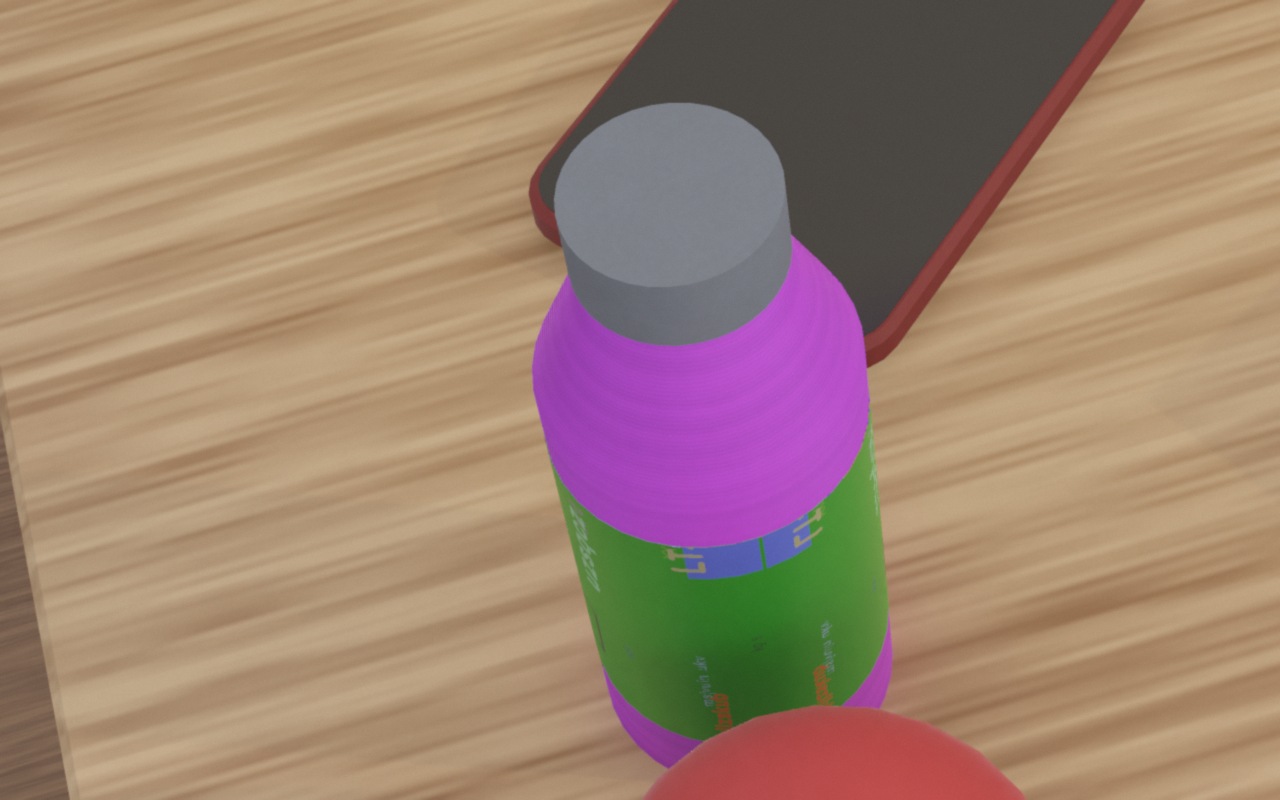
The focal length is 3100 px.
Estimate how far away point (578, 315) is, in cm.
41.4
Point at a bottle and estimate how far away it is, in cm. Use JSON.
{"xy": [709, 435], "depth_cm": 41.3}
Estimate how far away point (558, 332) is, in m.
0.421
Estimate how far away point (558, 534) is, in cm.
51.9
